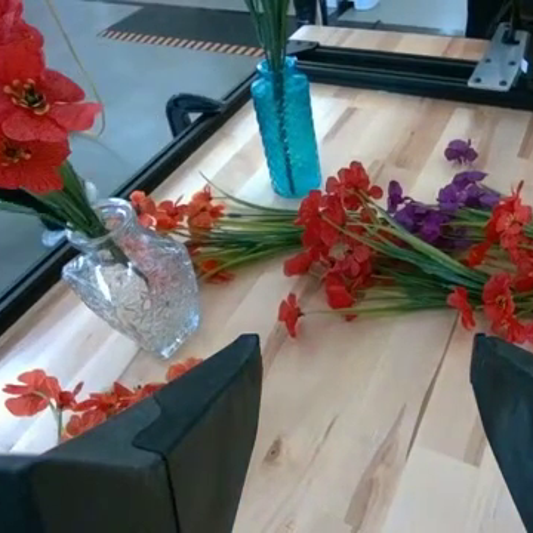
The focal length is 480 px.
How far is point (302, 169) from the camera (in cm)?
48.6
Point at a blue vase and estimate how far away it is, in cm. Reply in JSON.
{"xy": [280, 88], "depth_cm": 43.0}
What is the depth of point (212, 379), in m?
0.080
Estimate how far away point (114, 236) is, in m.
0.306
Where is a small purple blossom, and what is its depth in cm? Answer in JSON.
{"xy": [461, 154], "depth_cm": 51.3}
